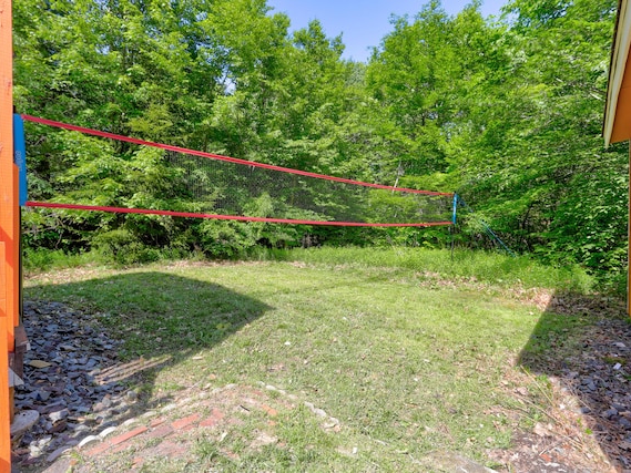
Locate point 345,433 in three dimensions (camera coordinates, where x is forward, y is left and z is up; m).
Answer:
(2.03, -0.18, -1.21)

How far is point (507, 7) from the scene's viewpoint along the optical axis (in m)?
7.65

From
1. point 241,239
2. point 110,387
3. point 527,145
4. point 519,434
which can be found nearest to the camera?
point 519,434

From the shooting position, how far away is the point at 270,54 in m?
10.8

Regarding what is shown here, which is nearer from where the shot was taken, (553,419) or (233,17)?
(553,419)

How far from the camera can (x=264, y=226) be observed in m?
10.1

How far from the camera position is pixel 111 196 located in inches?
298

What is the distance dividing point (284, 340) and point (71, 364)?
1.90 metres

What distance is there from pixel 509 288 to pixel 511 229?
3196 mm

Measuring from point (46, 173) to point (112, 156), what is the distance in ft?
7.36

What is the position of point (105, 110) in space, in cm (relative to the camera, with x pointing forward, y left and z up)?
(815, 514, 310)

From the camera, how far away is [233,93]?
10.1m

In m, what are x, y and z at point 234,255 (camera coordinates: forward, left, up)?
(9.77, 2.38, -0.55)

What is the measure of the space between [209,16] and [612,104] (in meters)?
10.2

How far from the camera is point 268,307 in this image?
15.4 feet

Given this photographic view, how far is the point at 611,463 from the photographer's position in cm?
196

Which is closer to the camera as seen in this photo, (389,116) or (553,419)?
(553,419)

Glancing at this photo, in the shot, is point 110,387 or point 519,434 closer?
point 519,434

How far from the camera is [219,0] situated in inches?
389

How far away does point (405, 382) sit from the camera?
9.16 feet

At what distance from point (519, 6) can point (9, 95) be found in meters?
9.38

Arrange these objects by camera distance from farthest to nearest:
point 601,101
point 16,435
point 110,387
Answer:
1. point 601,101
2. point 110,387
3. point 16,435

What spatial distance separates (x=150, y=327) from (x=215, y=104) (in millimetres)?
7013
